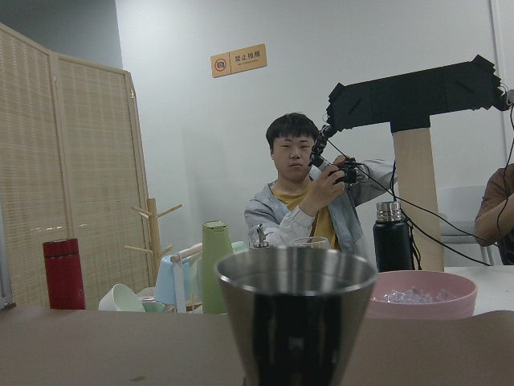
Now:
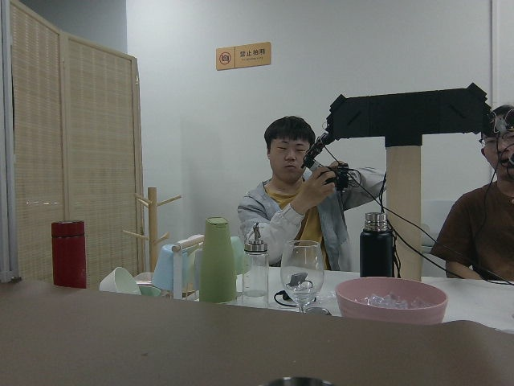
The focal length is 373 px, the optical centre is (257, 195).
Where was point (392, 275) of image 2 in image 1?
[412, 267]
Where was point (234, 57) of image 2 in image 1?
[230, 63]
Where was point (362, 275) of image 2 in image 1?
[379, 270]
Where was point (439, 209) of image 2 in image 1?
[455, 196]
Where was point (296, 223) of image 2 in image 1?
[307, 226]
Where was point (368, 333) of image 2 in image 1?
[390, 334]
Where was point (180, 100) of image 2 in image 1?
[179, 112]
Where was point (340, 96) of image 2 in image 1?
[338, 84]
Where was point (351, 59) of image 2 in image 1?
[348, 51]
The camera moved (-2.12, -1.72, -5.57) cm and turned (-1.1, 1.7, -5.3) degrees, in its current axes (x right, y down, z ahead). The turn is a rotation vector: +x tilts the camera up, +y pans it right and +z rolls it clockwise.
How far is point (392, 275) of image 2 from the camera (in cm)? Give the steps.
In image 1: (412, 267)
Lens distortion: small
Corrected for the turn = (412, 267) rotated by (1.1, -1.7, 5.3) degrees = (392, 272)
Shift in y = 272 - 275 = -3 px, too small to triangulate
Depth by eye ≈ 83.6 cm
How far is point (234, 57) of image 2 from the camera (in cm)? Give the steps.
In image 1: (230, 63)
Lens distortion: small
Corrected for the turn = (230, 63) rotated by (1.1, -1.7, 5.3) degrees = (231, 52)
Shift in y = 52 - 57 = -5 px, too small to triangulate
Depth by eye ≈ 260.4 cm
